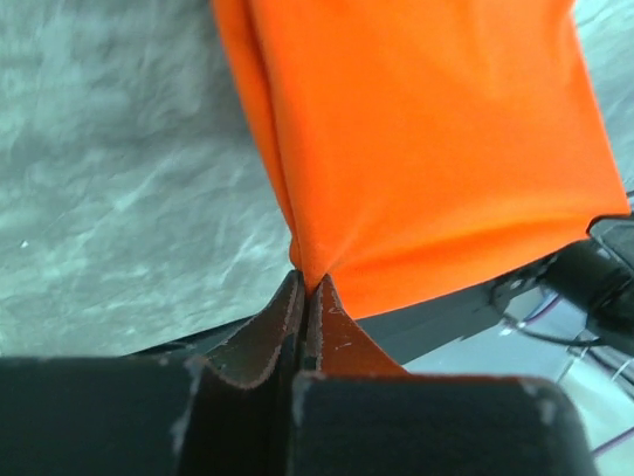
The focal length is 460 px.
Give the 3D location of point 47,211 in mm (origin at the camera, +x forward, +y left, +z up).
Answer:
(186, 109, 11)

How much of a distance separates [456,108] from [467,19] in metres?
0.046

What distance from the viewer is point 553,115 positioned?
251 mm

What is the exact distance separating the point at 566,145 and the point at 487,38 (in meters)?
0.076

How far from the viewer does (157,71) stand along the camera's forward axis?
0.591 feet

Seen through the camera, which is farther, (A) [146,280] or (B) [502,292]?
(B) [502,292]

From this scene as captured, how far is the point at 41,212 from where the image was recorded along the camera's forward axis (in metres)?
0.186

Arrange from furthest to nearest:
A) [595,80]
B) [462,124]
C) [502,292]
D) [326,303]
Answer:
[502,292] → [595,80] → [462,124] → [326,303]

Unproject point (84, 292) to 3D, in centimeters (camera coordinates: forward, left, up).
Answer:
(21.6, 10.8, -2.6)

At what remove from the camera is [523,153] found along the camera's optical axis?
238 millimetres

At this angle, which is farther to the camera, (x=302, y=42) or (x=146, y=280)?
(x=146, y=280)

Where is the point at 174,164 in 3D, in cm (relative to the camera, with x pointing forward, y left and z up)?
(20.6, 6.3, 3.3)

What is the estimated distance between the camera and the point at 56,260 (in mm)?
200

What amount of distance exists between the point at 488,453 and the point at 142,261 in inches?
8.51

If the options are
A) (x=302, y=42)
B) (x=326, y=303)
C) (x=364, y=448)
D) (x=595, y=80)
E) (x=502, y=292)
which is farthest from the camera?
(x=502, y=292)

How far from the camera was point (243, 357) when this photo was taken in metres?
0.081

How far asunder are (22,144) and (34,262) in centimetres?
5.3

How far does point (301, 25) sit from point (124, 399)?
7.32 inches

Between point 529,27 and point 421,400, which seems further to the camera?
point 529,27

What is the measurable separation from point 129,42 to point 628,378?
83.4 centimetres

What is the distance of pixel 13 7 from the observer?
146 millimetres

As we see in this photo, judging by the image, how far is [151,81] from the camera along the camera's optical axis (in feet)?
0.594

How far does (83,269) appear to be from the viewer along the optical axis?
0.209m
